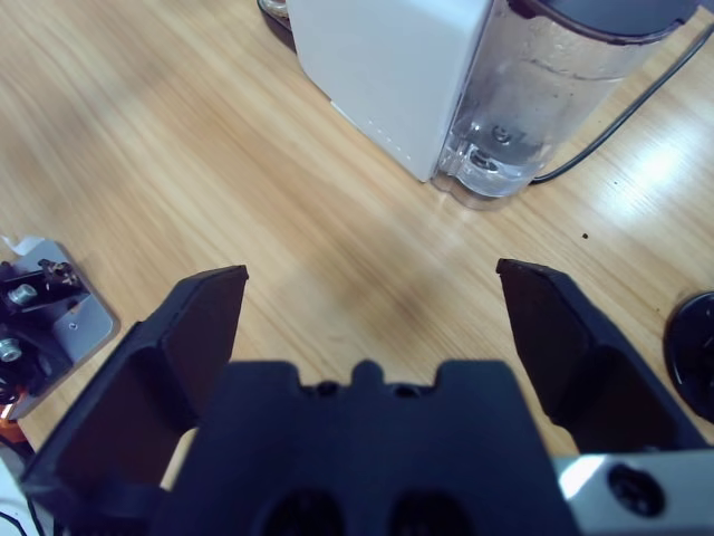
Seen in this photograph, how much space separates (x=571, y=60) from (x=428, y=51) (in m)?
0.076

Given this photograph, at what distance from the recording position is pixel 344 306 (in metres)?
0.273

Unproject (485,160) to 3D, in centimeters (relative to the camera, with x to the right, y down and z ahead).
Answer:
(8.7, -9.0, 24.0)

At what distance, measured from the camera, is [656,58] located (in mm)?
336

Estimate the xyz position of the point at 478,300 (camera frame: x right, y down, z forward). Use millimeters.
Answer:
(93, 14, 276)

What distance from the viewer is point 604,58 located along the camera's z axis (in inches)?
5.64

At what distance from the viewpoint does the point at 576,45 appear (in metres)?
0.141

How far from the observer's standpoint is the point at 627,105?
322 mm

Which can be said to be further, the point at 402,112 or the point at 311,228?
the point at 311,228

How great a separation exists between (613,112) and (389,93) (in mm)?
239

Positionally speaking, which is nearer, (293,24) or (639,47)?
(639,47)

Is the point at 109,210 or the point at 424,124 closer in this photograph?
the point at 424,124

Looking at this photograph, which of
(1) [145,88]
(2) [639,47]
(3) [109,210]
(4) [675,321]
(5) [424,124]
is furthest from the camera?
(1) [145,88]

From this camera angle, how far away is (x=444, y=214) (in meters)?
0.293

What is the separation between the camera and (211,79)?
32.6 centimetres

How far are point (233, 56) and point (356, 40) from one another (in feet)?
0.575

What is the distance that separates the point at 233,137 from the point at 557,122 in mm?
267

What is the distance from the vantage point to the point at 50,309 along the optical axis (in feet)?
0.829

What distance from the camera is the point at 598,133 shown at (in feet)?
1.030

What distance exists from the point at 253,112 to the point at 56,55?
23.7 cm

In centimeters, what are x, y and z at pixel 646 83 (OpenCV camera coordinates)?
(28.6, -20.5, 32.8)

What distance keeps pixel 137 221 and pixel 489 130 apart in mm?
294

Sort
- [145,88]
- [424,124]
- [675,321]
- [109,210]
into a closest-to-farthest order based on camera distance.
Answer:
[424,124]
[675,321]
[109,210]
[145,88]
